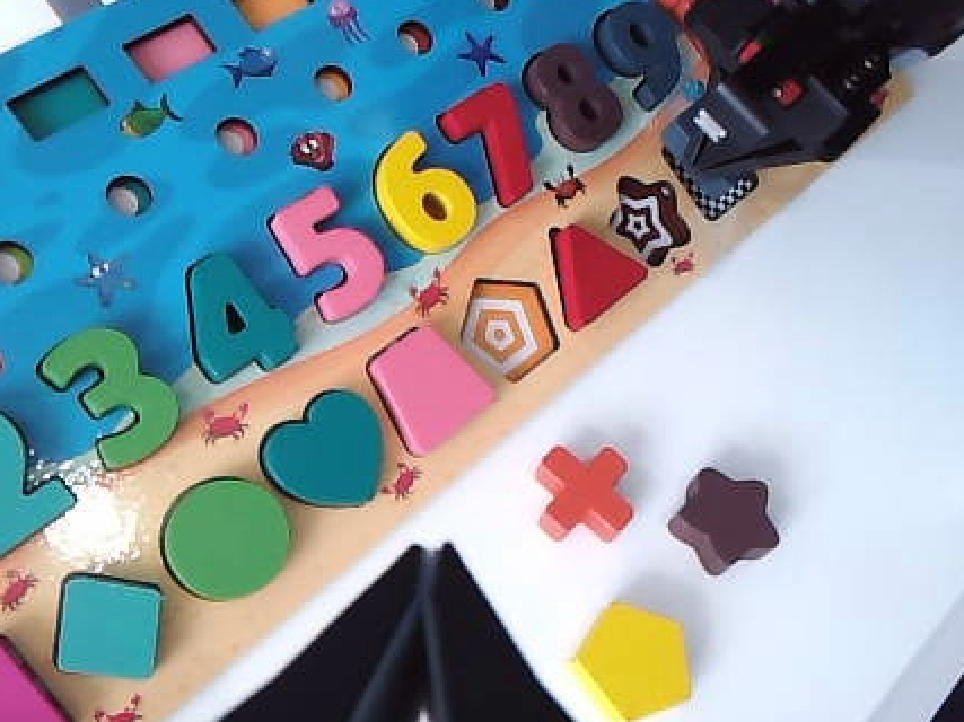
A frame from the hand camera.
Input: How much distance separates the camera from the red cross at 585,488, in millimetres?
Output: 324
Input: Find the distance between the brown star at 721,522 and the camera. In millimetres, please.
Output: 325
Input: Looking at the picture, what's the actual width of the yellow pentagon at 631,662, in millimetres?
Output: 33
Input: Looking at the brown star at 721,522, how wide is it, in millimetres?
Output: 32
Input: What's the range from the camera to the puzzle board, in millimetres?
Output: 288
